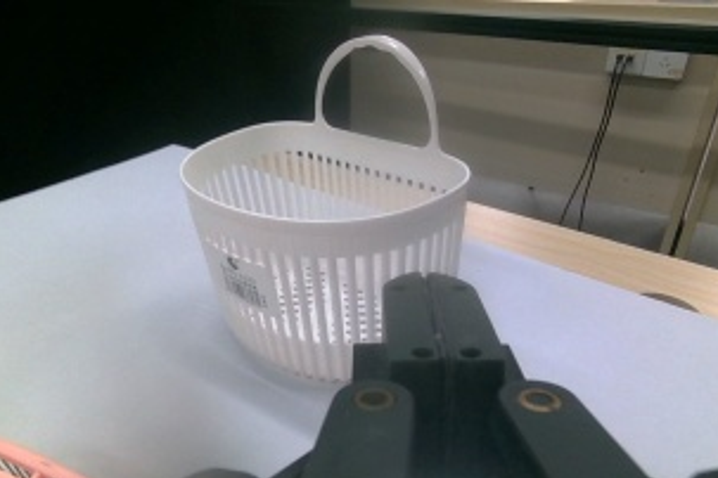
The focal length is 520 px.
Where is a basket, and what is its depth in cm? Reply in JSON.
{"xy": [328, 207], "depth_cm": 34.5}
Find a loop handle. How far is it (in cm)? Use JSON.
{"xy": [380, 41], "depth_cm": 27.0}
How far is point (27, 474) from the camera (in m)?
0.189
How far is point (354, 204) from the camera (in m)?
0.331
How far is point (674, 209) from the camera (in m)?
1.332
